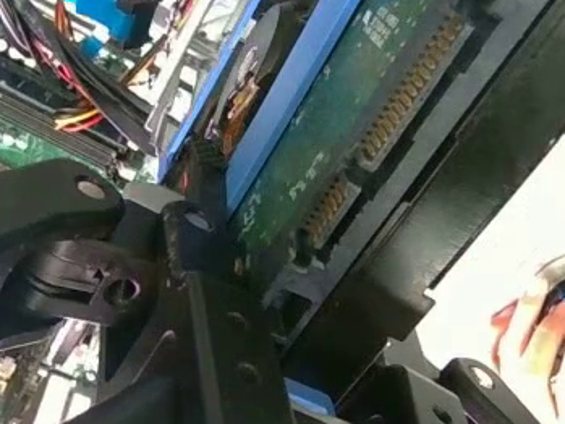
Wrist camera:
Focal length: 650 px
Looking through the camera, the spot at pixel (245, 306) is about 3.7 inches away.
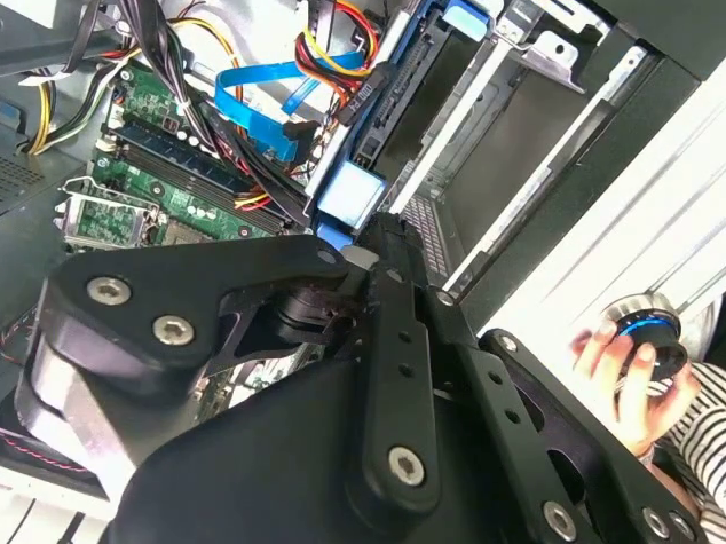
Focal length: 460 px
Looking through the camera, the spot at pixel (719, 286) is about 16.2 inches away.
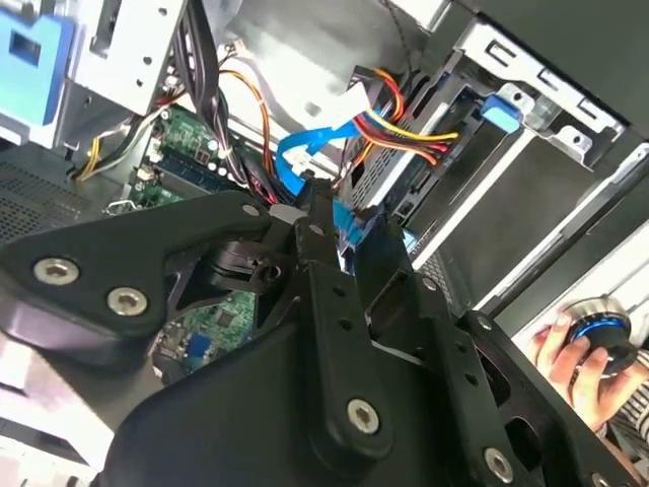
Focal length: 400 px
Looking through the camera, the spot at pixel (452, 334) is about 3.8 inches away.
